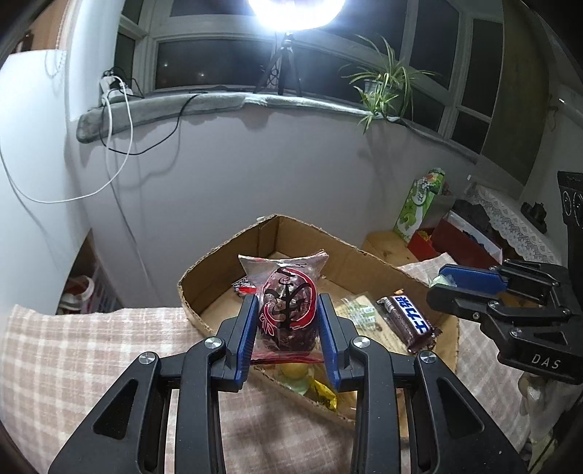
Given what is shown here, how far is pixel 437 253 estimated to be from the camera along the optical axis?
665 millimetres

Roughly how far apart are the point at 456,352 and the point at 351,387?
170 mm

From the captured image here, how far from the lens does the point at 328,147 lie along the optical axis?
1.836ft

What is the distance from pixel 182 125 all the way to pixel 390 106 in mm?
497

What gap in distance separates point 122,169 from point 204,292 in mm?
439

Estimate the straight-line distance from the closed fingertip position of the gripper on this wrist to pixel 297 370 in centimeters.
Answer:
8.7

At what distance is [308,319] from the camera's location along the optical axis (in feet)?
0.331

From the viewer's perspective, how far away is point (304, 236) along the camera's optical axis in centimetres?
27.6

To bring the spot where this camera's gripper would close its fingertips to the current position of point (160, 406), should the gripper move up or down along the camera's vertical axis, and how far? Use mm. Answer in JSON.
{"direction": "down", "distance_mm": 20}

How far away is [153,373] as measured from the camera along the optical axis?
0.056 m

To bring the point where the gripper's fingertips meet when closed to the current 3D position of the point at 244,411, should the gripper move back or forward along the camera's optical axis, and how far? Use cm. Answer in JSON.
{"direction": "forward", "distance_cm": 2.1}

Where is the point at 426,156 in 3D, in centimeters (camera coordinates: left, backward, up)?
(-51.4, -67.7, 31.8)

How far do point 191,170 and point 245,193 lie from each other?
0.156 metres

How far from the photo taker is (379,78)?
1.513 ft

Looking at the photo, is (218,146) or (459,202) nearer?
(218,146)

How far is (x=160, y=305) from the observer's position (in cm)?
72.5

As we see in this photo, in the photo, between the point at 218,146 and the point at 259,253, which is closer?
the point at 259,253

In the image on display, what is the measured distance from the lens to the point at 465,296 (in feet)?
0.341

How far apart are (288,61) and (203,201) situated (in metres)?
0.435

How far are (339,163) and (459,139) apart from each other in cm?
182.3

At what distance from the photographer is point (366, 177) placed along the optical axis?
66.2cm

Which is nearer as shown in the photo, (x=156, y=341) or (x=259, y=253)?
(x=156, y=341)

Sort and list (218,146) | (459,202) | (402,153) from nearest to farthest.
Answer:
(218,146), (402,153), (459,202)

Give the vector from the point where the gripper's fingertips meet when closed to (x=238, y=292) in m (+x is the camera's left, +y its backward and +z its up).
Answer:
(0.053, -0.104, -0.019)

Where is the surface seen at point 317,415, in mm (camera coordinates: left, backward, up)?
(-26, -156, -154)

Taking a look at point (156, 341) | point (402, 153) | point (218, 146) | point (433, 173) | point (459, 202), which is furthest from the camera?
point (459, 202)

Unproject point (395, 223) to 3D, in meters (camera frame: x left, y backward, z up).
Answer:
(-0.449, -0.857, 0.080)
